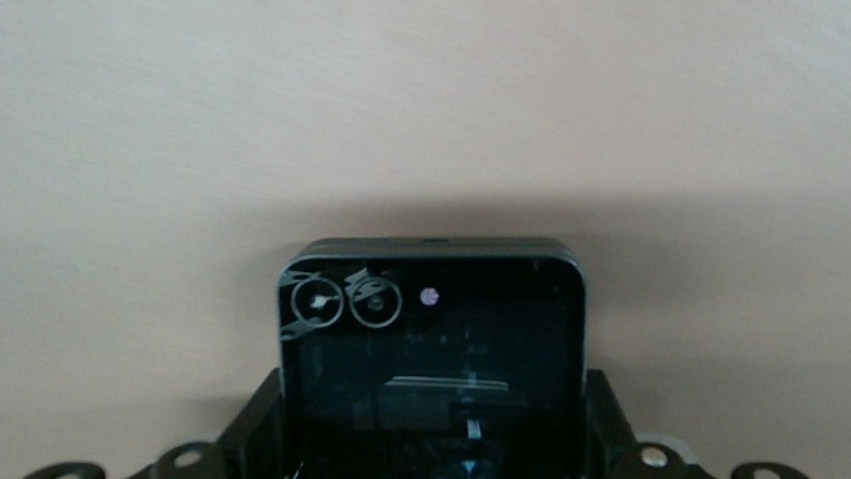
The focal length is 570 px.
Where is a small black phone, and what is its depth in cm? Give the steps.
Location: (431, 352)
Endpoints: (283, 380), (583, 380)
Size in pixels = 583 - 283 = 300 px
Real size ~ 6.9 cm
Depth = focal length * real size / size in pixels = 570 * 6.9 / 300 = 13.1 cm
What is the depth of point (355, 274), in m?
0.13
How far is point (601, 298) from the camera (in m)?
0.16
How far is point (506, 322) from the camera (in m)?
0.13
